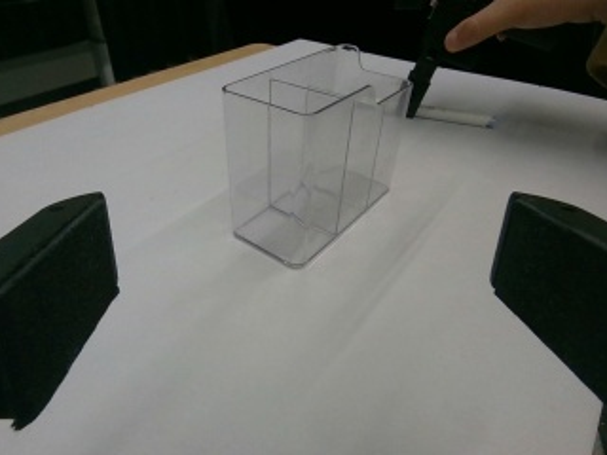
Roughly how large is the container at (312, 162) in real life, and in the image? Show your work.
Actual size ≈ 13.3 cm
Opposite edges: (314, 54), (322, 249)
Size in the image = √((322 − 314)² + (249 − 54)²) = 195 px
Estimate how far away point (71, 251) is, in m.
0.076
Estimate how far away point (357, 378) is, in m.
0.197
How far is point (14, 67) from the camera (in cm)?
159.0
